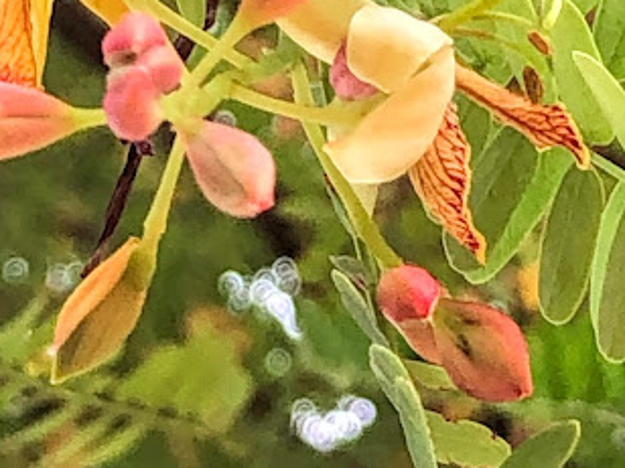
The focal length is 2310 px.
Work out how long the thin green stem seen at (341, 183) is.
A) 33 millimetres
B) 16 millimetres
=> B)
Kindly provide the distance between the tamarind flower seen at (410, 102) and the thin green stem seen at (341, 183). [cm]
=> 1.5 centimetres
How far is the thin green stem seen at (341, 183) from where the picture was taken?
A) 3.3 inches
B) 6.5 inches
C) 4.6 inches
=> B)
